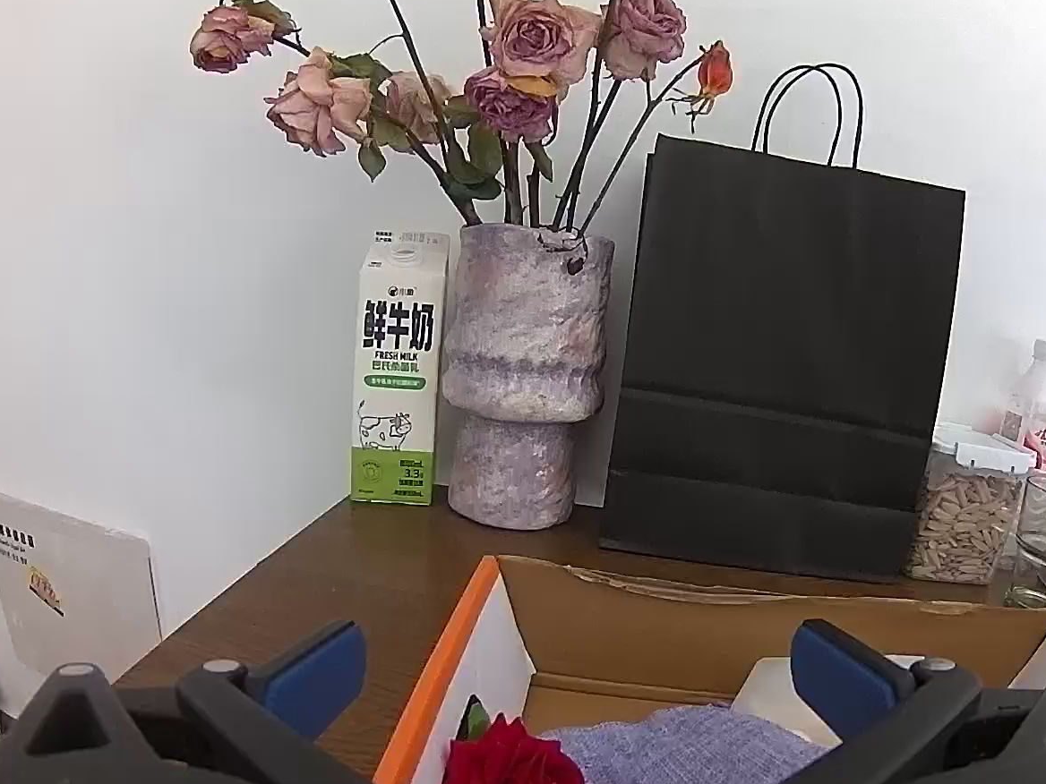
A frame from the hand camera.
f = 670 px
**Question:** Which way should the camera pan to bring the purple cloth at column 711, row 760 to the centre of the view, right or left?
**Answer:** Right.

**Question:** If the photo were rotated a quarter turn clockwise, would the purple cloth at column 711, row 760 end up nearer the top or bottom?
**Answer:** Bottom.

**Question:** Which edge of the photo, left or right, is the black paper bag at column 791, row 315 farther from?
**Answer:** Left.

